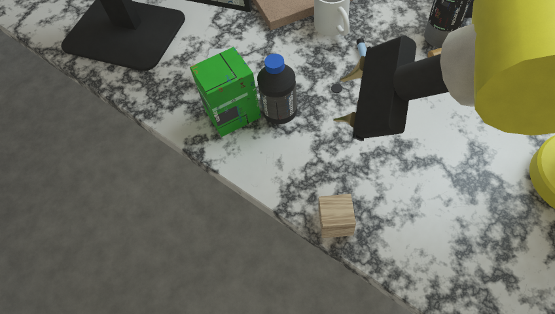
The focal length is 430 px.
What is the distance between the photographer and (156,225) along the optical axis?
1611mm

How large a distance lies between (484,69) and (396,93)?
145 mm

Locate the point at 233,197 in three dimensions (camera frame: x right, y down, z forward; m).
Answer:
(-0.167, 0.155, 1.647)

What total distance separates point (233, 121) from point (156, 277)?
0.988m

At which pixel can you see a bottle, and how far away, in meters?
[277, 90], 0.669 meters

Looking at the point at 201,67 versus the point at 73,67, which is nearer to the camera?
the point at 201,67

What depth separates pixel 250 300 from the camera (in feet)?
4.742

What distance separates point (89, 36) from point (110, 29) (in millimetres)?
45

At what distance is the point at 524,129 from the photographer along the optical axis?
0.385 meters

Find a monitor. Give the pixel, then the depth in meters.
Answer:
(131, 31), 0.877 meters

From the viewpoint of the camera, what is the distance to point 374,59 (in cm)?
53.6

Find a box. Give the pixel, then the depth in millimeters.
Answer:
(227, 91), 657 millimeters

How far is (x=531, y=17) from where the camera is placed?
335 millimetres

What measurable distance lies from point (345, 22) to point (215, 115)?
0.299m

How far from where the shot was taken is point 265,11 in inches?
33.89

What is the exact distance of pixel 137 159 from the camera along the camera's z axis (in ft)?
5.800

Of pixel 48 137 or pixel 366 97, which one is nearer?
pixel 366 97

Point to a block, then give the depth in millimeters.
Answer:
(336, 216), 601 millimeters

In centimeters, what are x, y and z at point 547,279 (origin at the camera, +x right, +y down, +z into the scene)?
(36.7, 16.6, 58.2)

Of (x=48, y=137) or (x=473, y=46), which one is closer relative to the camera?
(x=473, y=46)

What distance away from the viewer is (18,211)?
1684 mm
